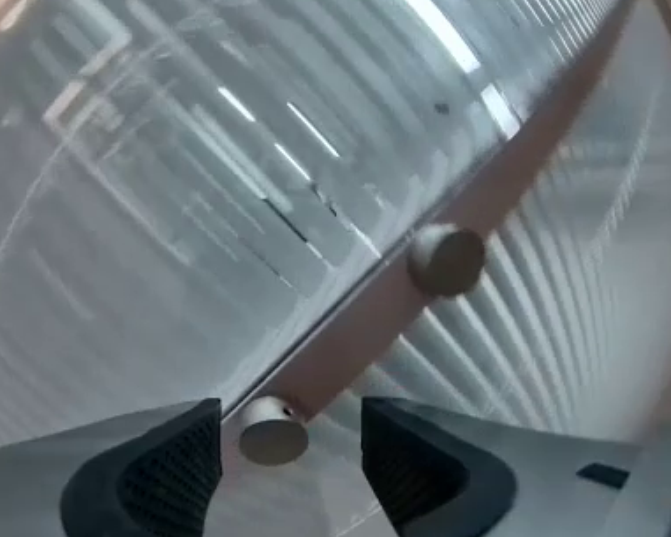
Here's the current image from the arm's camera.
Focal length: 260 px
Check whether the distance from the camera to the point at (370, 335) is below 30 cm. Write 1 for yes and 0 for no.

1

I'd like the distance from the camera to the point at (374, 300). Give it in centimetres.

approximately 11 cm

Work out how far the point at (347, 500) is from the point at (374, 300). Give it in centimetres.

approximately 16 cm

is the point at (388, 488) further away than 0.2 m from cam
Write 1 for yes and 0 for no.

0

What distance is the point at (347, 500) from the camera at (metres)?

approximately 0.16 m

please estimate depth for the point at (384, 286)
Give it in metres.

approximately 0.12 m

